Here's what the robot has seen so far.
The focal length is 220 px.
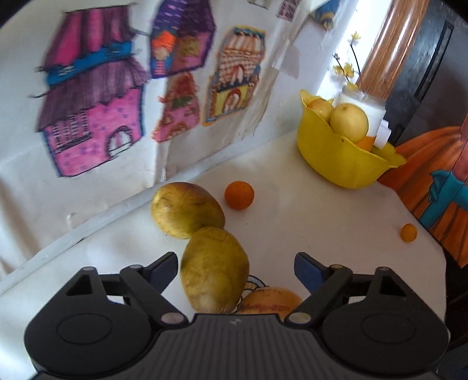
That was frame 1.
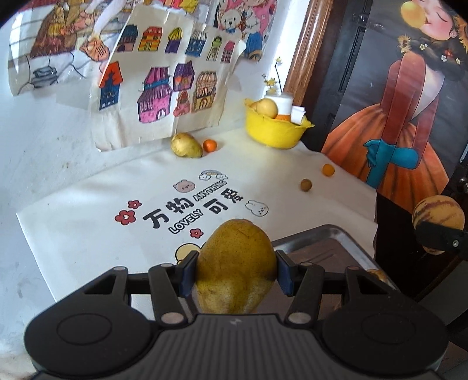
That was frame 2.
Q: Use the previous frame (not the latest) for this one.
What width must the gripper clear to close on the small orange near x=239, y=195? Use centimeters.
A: 3.3 centimeters
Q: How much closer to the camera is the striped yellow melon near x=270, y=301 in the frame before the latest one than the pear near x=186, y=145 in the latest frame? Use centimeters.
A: 28.0 centimeters
